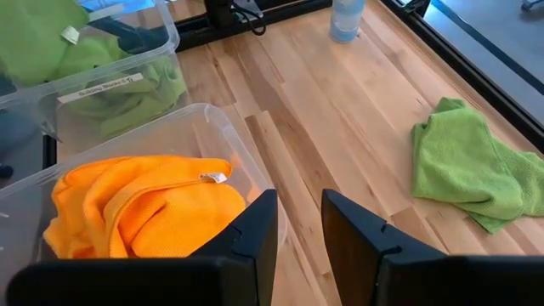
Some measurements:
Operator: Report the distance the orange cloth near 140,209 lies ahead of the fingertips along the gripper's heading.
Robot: 12.7 cm
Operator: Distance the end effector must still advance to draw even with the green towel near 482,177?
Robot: 25.1 cm
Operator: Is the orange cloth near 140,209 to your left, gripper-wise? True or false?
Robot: true
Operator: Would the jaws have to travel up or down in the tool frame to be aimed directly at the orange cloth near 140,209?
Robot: down
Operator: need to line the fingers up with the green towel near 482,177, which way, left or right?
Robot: right
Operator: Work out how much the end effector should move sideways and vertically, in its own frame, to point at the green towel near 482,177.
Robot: right 27.4 cm, down 10.9 cm
